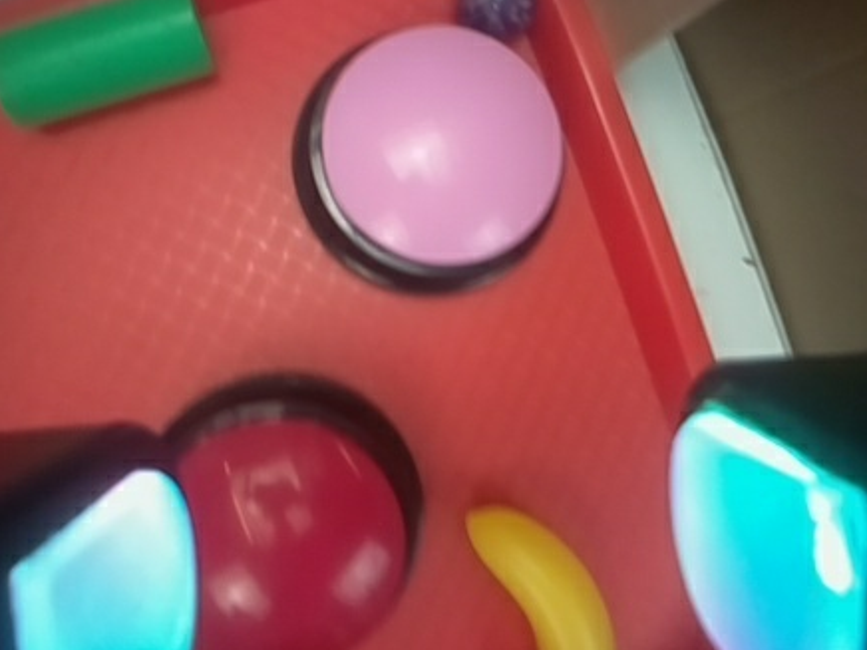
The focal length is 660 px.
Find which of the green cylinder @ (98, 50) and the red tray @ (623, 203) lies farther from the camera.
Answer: red tray
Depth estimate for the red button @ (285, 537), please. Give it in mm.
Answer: 162
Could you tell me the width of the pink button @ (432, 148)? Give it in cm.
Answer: 7.2
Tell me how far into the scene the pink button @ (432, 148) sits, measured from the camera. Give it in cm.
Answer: 18.4
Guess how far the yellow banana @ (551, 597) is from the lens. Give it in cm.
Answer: 18.8
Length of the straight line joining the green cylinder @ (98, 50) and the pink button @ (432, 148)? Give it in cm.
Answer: 10.0
